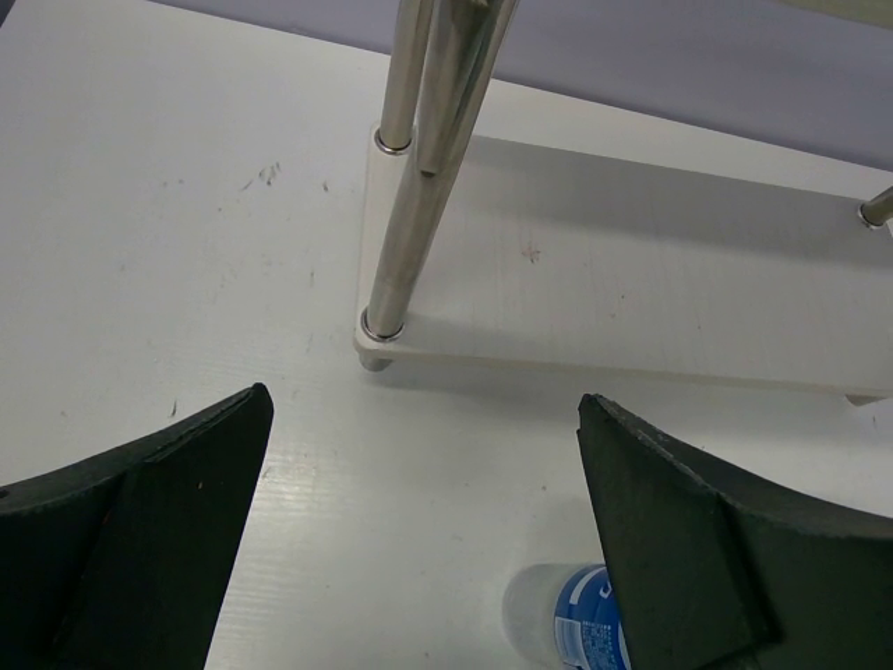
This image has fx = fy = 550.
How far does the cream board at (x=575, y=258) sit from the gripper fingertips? Roughly 30.8 cm.
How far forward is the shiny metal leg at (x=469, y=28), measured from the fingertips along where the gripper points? Roughly 9.1 cm.
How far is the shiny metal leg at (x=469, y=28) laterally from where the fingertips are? Right 1.2 cm.
